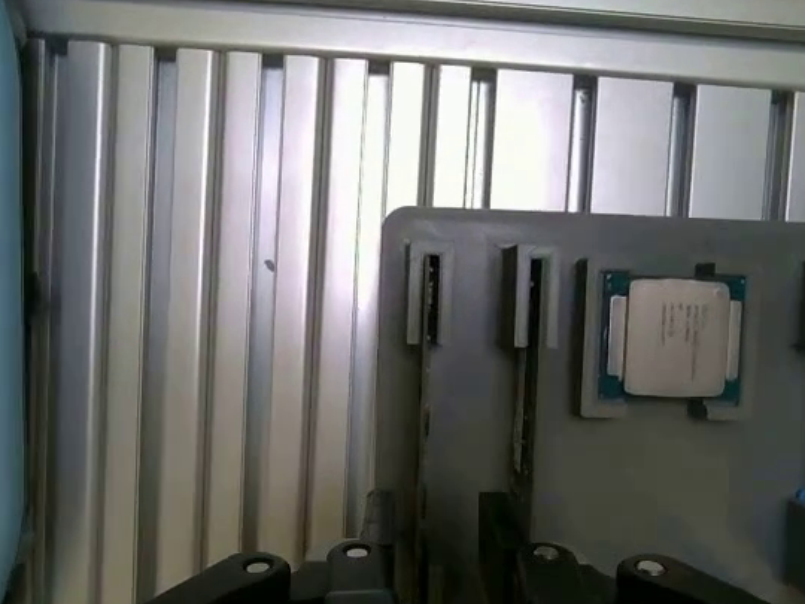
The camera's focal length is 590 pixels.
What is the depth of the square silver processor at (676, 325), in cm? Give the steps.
True size ≈ 4.2 cm
Opposite edges: (676, 279), (676, 397)
Size in pixels = 397 - 279 = 118 px
Depth = focal length × true size / size in pixels = 590 × 4.2 / 118 = 21.0 cm
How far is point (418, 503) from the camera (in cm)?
21.6
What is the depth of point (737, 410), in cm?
21.5
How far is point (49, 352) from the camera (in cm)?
22.2
